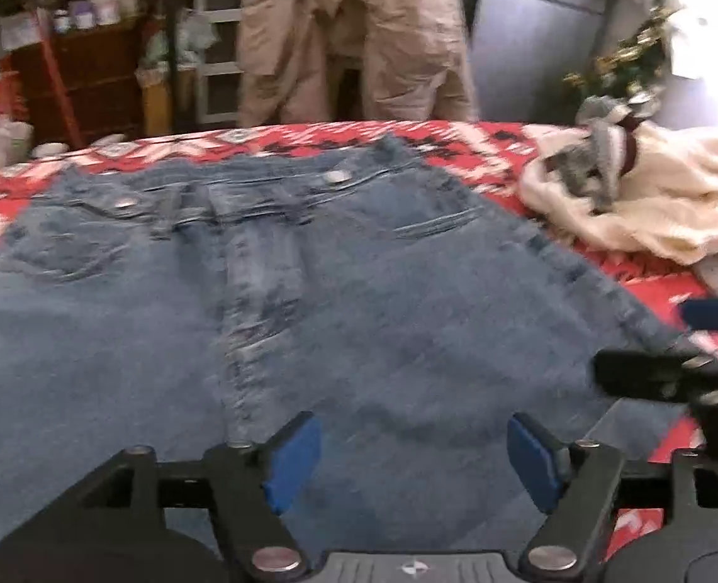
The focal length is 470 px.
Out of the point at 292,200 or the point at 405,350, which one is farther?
the point at 292,200

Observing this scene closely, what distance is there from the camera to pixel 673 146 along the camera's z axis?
32.5 cm

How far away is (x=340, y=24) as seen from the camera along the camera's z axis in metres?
0.94

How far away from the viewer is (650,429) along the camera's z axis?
0.20 meters

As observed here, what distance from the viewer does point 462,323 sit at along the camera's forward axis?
0.26m

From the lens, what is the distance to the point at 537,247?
1.036ft

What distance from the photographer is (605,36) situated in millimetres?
1342

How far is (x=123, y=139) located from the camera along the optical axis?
1464 millimetres

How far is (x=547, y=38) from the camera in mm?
1370

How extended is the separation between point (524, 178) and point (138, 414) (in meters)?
0.34

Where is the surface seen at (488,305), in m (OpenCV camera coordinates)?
(0.075, 0.008, 0.268)

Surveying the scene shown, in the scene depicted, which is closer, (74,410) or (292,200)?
(74,410)

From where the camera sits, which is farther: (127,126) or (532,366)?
(127,126)

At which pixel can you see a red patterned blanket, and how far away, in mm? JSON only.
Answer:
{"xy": [479, 152], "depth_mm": 464}

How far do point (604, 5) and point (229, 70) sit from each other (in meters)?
1.40

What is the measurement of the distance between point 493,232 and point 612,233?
101 millimetres

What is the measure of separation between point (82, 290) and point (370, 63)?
883 millimetres

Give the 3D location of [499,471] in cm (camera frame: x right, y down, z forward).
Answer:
(6.1, 8.0, 19.2)
